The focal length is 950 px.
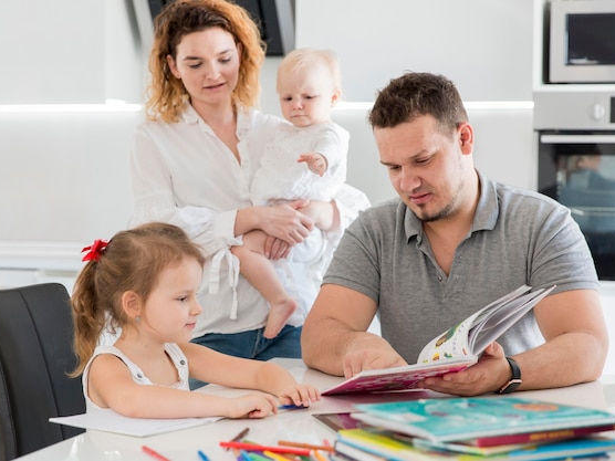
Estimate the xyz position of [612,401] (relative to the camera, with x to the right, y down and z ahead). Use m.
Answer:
(0.50, 0.28, 1.58)

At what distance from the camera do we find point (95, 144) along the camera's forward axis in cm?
373

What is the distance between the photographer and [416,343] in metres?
1.97

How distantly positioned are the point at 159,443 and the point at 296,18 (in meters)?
2.24

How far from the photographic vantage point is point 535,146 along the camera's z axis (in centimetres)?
318

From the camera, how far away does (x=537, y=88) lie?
313 cm

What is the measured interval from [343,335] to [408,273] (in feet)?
0.78

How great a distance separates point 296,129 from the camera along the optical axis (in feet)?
8.35

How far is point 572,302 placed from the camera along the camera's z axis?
1827mm

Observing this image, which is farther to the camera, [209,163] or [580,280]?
[209,163]

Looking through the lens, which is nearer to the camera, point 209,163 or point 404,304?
point 404,304

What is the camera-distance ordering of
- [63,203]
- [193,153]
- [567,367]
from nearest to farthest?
1. [567,367]
2. [193,153]
3. [63,203]

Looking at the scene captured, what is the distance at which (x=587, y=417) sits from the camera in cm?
106

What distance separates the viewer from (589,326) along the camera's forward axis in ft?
5.87

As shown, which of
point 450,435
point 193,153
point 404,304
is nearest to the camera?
point 450,435

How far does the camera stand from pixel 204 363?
1717mm

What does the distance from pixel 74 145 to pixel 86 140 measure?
0.17ft

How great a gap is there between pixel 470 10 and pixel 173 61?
47.6 inches

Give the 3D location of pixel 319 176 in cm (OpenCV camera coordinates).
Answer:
(3, -14, 247)

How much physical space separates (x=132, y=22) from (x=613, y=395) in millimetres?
2571

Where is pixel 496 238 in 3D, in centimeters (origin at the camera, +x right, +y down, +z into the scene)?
(39, 2, 196)

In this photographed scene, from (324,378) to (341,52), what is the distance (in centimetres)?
171

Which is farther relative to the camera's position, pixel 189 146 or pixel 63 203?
pixel 63 203
